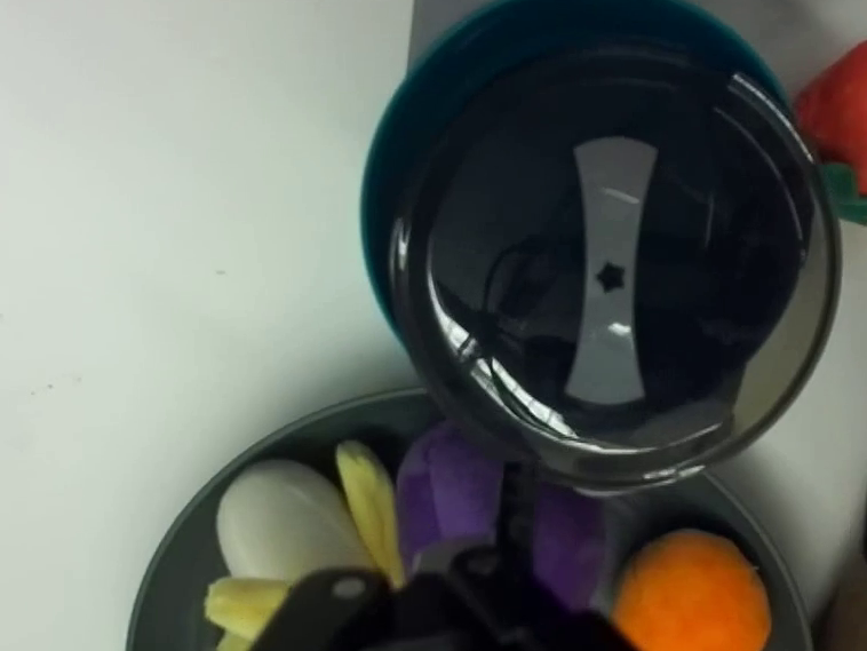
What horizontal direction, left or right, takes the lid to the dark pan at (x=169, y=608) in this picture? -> left
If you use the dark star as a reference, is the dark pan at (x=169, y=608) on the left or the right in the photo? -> left
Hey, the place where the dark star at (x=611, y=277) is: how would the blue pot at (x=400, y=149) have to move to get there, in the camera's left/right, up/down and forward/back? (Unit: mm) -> 51 right, 32 down, 2 back
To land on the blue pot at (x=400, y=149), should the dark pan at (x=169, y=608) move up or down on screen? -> up
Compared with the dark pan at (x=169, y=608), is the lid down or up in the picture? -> up
